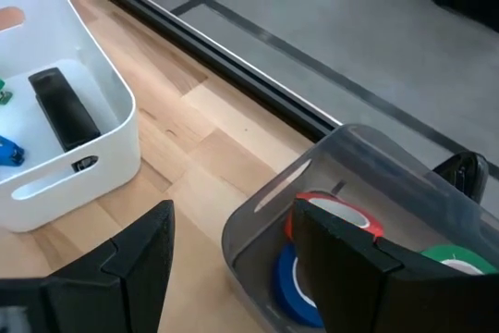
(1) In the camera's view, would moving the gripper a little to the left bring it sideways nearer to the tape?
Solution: no
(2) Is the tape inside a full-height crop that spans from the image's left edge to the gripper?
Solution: no
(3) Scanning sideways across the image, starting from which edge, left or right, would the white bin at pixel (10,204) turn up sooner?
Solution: left
